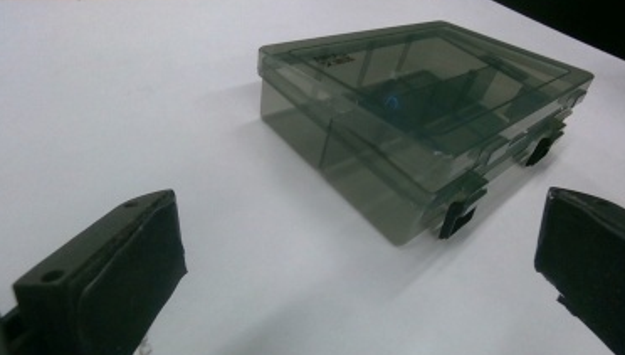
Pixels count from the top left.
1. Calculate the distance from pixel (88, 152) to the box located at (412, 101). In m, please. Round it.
0.19 metres.
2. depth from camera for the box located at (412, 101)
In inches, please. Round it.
9 inches.
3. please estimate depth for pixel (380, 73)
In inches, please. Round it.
12 inches.
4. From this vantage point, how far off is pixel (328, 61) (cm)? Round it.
26 centimetres.
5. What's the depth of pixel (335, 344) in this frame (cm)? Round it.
15 centimetres.
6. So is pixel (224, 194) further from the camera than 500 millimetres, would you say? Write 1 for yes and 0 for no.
0
